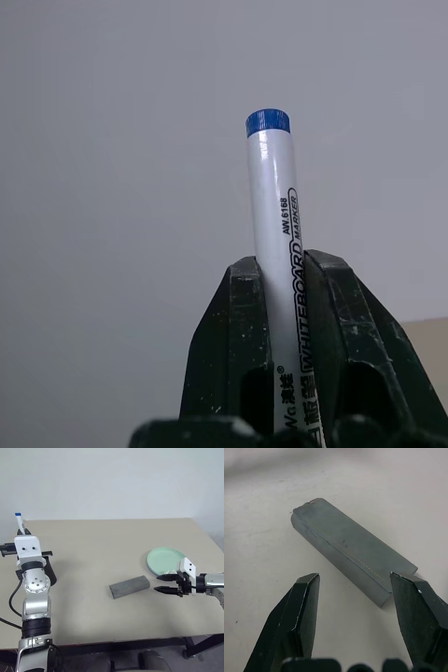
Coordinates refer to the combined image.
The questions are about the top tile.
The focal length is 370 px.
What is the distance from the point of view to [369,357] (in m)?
0.058

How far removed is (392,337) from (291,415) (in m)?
0.035

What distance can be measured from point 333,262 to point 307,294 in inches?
0.49

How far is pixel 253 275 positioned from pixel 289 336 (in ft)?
0.065

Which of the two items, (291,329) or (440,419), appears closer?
(440,419)

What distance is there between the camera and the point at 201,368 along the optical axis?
0.061 m

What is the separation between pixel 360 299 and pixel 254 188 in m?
0.041

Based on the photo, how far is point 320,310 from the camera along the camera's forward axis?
0.075 meters

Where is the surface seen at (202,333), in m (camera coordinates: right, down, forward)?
(-0.004, 0.020, 0.067)

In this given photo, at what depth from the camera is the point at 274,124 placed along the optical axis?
0.098 m

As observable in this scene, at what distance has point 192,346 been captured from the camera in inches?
2.54

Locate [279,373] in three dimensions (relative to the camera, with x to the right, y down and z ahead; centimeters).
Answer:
(1.3, 3.4, 8.4)

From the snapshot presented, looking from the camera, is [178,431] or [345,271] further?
[345,271]

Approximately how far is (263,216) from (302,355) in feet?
0.115

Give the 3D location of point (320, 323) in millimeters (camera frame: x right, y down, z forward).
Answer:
(20, 21, 75)

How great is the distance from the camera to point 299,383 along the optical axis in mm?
83

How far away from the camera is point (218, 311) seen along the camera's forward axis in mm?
70

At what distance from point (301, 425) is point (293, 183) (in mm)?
59

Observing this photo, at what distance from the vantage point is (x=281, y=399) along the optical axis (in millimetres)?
83

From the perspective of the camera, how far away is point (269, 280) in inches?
3.50
